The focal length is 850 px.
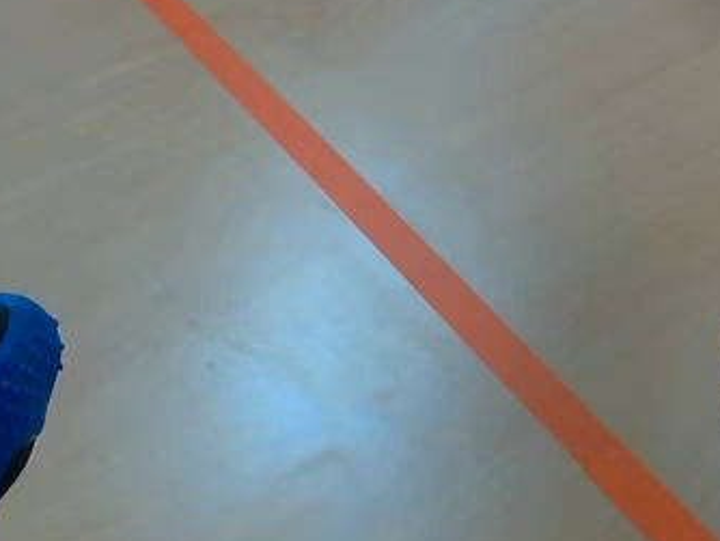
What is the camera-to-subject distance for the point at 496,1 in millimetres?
483

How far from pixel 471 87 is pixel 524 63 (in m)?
0.037

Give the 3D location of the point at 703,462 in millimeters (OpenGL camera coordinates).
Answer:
(130, -73, -323)

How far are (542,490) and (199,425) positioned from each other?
0.130 meters

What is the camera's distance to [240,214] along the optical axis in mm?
379

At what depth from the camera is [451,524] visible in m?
0.302

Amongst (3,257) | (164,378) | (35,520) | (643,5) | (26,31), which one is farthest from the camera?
(643,5)

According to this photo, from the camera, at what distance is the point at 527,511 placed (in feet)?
1.005

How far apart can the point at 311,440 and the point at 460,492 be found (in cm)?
5.8

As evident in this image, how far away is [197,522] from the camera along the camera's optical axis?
296 mm

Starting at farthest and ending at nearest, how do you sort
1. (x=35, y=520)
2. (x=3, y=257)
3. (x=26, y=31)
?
(x=26, y=31) > (x=3, y=257) > (x=35, y=520)

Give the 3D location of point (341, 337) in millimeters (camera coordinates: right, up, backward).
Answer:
(-8, -27, -344)

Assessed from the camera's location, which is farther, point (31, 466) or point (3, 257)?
point (3, 257)

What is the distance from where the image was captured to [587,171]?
0.409 metres

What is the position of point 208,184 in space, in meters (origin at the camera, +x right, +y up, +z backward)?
(-0.070, 0.039, -0.388)

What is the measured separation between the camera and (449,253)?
0.374 meters

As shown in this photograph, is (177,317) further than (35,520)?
Yes

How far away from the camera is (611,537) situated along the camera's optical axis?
0.993 ft

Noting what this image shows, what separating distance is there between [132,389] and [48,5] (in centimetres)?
24.4

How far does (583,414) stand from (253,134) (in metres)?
0.200

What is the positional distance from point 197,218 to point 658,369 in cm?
20.5

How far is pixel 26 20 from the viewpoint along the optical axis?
17.63 inches

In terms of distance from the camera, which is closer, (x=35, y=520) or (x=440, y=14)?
(x=35, y=520)
